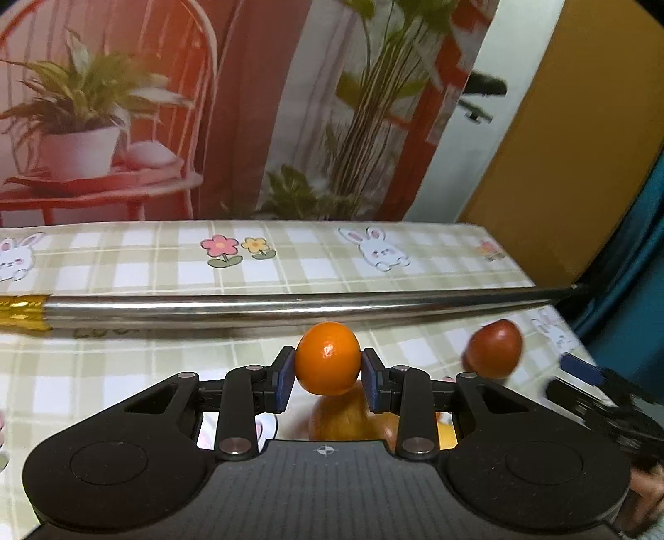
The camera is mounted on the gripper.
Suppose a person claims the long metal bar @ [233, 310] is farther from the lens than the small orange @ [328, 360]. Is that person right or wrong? Right.
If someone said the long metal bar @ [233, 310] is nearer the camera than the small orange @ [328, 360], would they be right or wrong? Wrong.
